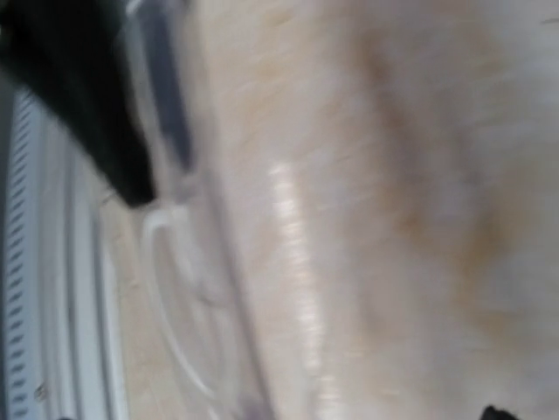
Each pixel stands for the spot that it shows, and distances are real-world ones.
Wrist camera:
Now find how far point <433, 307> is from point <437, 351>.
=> Roughly 1.8 centimeters in a straight line.
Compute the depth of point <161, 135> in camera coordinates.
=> Somewhere near 28.0 centimeters.
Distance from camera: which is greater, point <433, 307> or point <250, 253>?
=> It's point <250, 253>.
